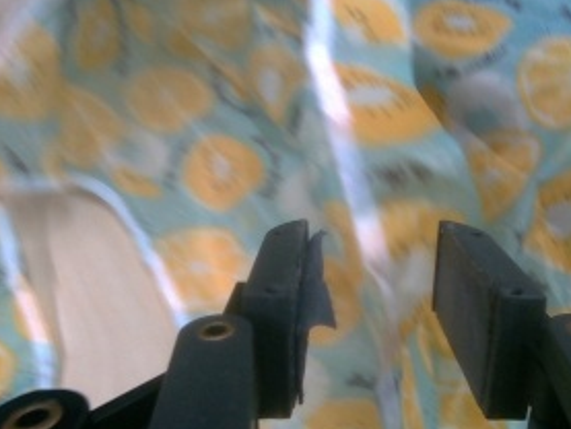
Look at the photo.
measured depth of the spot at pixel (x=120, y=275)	0.24 m
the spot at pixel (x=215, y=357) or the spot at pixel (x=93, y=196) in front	The spot at pixel (x=215, y=357)
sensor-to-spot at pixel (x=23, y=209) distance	0.26 m
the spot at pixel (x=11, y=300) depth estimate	0.24 m
